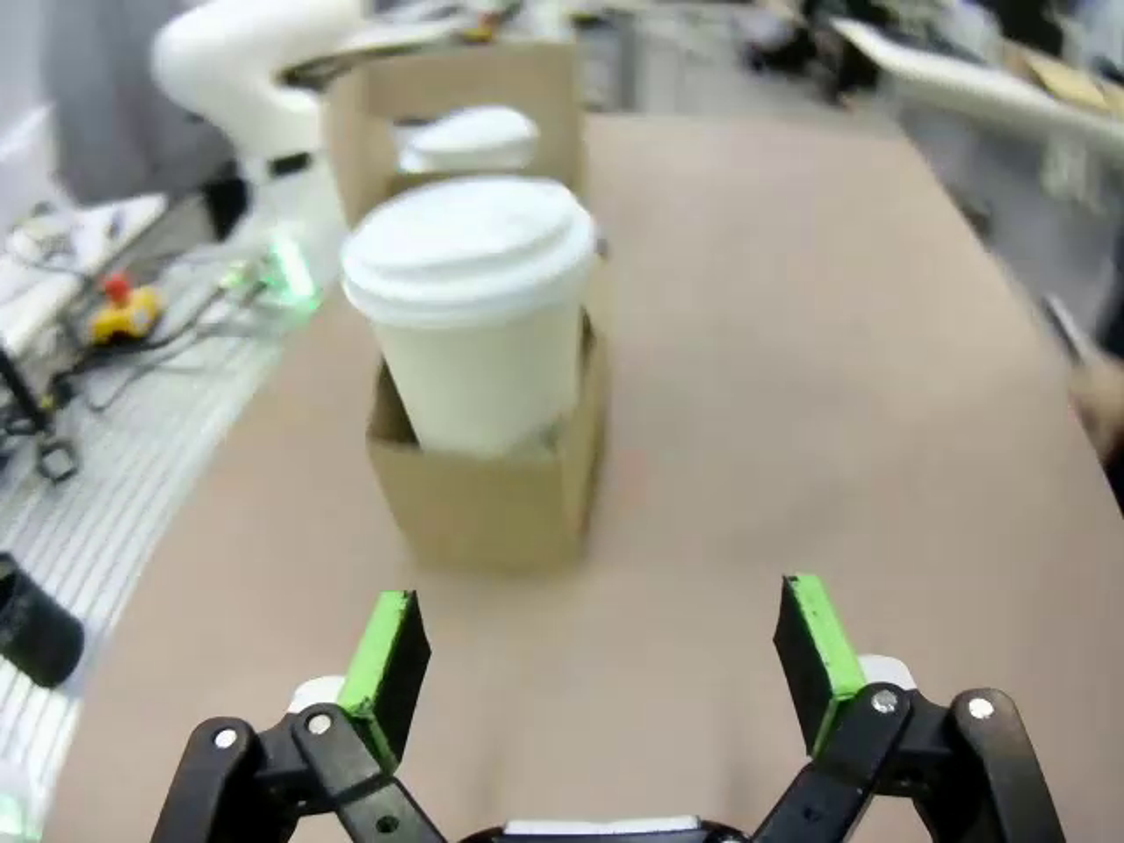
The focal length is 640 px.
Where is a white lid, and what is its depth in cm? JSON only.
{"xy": [469, 250], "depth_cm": 19.5}
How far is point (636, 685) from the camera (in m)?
0.266
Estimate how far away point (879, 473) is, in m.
0.335
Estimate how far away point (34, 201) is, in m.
0.705
